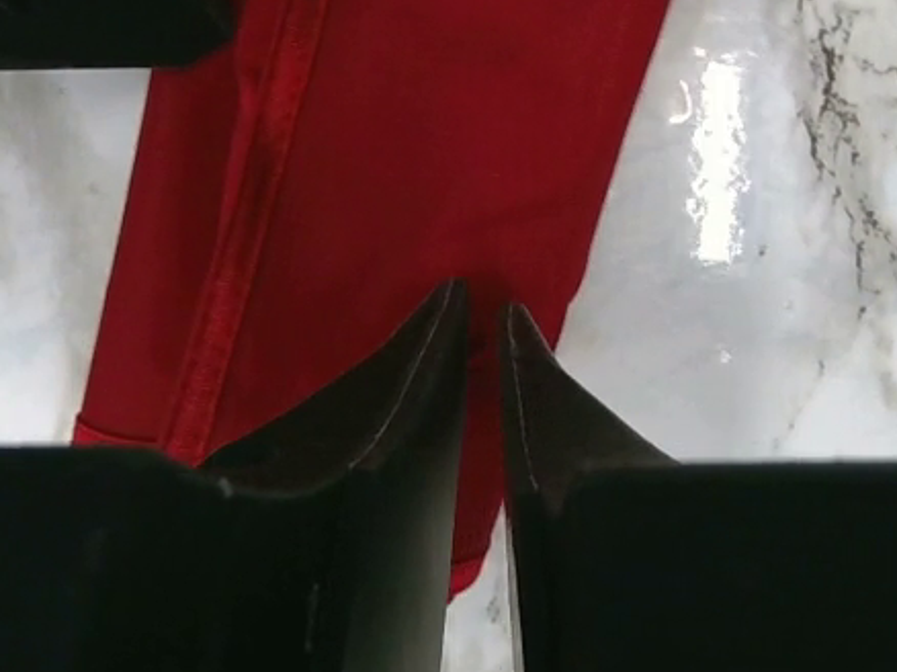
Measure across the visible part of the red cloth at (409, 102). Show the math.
Physical size ≈ 7.6 cm
Edges: (224, 52), (614, 157)
Apparent size = √((614 - 224)² + (157 - 52)²) = 404 px
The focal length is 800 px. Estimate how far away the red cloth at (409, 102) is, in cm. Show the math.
Depth = focal length · physical size / apparent size = 800 · 7.6 / 404 = 15.0 cm
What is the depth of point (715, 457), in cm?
18.0
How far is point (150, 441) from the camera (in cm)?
16.4
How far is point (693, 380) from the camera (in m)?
0.17
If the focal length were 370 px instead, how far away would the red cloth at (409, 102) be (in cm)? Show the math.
Depth = focal length · physical size / apparent size = 370 · 7.6 / 404 = 7.0 cm
